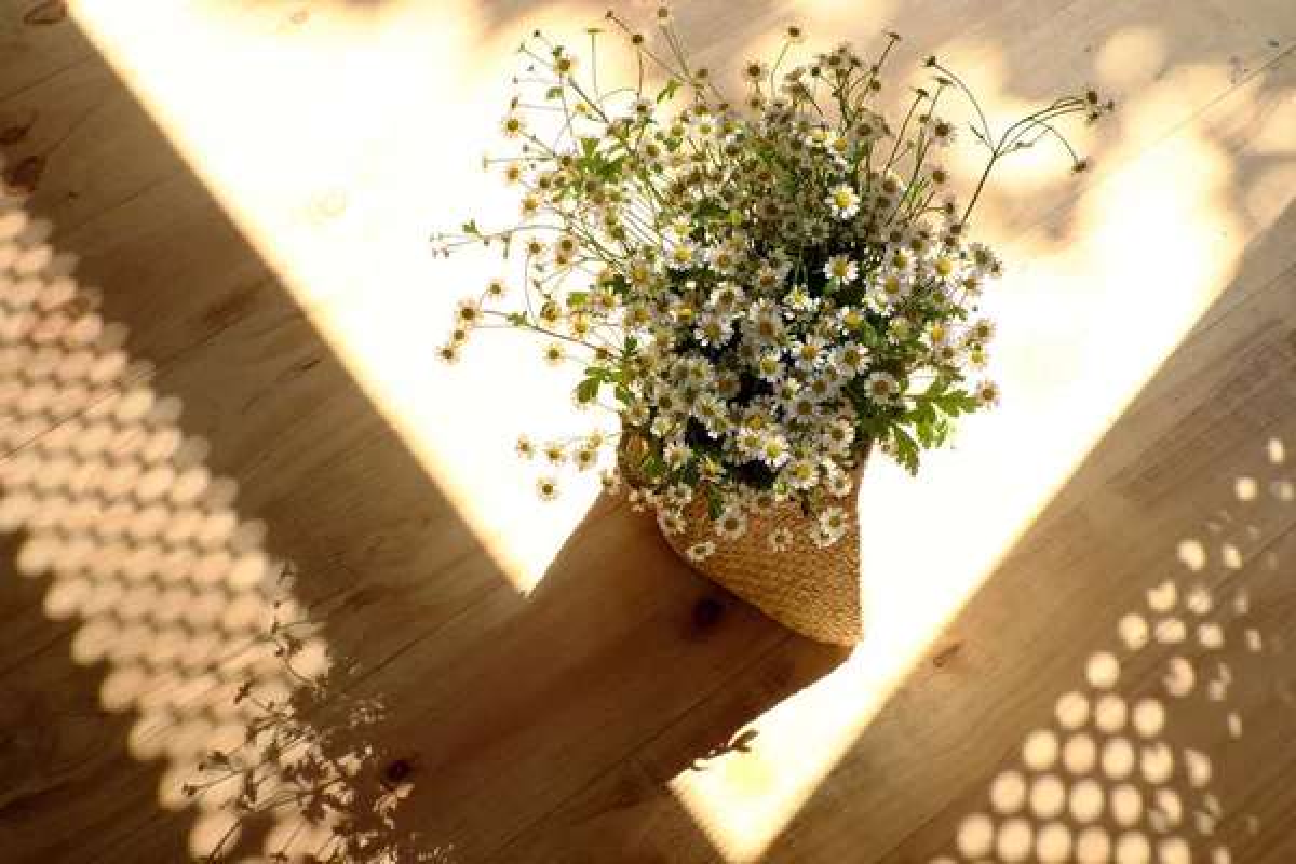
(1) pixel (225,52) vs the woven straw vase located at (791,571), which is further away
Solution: pixel (225,52)
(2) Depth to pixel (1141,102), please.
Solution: Close to 142 centimeters.
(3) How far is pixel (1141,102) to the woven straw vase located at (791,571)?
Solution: Best guess: 53 centimeters.
